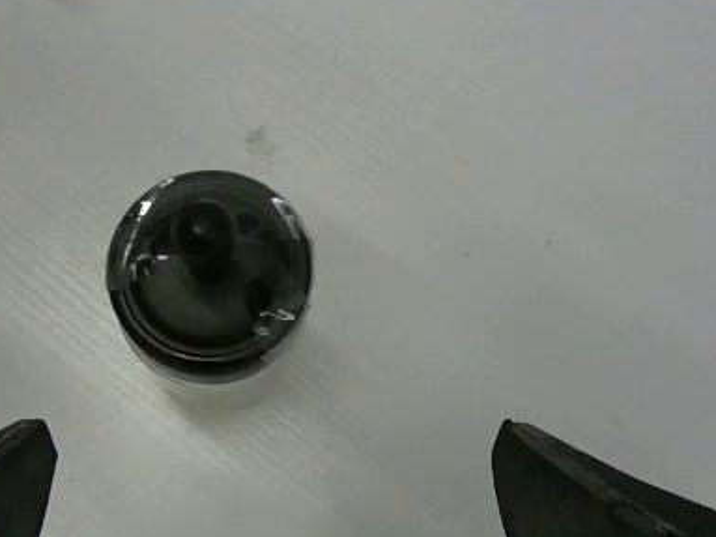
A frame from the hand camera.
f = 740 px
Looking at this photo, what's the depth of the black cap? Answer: Around 19.7cm.
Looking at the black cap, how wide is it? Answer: 6.0cm or so.
